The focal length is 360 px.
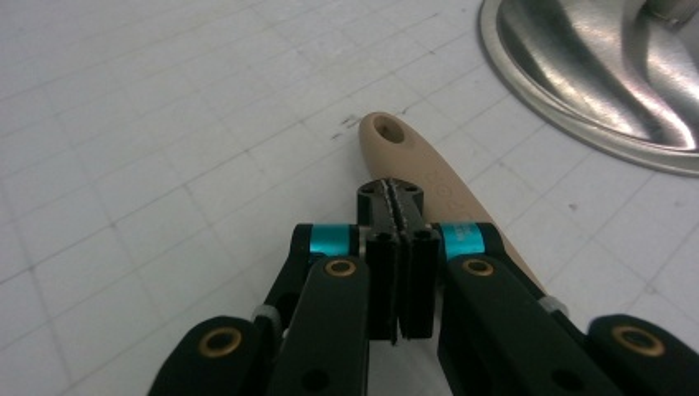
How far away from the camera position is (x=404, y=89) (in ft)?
0.479

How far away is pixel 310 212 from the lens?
4.52 inches

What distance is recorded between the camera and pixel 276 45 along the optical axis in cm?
15.9

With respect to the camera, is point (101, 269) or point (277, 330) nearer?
point (277, 330)

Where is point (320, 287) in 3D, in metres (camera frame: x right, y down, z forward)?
(-0.005, 0.015, 0.060)

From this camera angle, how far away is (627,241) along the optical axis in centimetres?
11.2

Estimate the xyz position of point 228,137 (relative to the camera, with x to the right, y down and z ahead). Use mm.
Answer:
(-44, -22, 130)

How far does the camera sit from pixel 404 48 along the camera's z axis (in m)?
0.160

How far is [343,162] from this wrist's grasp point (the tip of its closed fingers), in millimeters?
25

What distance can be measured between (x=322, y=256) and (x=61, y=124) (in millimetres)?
121

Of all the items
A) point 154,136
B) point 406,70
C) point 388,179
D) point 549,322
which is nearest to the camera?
point 549,322

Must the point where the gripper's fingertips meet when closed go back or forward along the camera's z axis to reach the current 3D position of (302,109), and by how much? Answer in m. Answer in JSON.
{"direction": "forward", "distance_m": 0.026}

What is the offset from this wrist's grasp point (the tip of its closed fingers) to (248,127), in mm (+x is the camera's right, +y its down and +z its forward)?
(-46, -32, 20)

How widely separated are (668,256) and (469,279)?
92mm

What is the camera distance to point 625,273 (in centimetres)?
10.7

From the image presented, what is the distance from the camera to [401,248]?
0.234 ft

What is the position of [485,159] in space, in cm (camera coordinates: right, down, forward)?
(4.9, -1.4, 12.8)

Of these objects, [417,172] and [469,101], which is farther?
[469,101]

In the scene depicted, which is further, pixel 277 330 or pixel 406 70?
pixel 406 70

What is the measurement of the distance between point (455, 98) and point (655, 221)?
8.0 cm

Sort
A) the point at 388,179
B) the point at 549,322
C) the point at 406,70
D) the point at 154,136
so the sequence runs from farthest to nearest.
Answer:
the point at 406,70, the point at 154,136, the point at 388,179, the point at 549,322

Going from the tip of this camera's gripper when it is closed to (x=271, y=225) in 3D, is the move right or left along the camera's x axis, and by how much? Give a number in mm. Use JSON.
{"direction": "left", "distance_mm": 33}

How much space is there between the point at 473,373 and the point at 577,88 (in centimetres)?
13.1

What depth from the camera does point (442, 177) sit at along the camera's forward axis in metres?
0.099

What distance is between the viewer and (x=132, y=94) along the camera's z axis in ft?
0.460

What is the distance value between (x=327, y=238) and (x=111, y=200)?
8.1cm

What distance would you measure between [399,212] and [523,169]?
2.76 inches
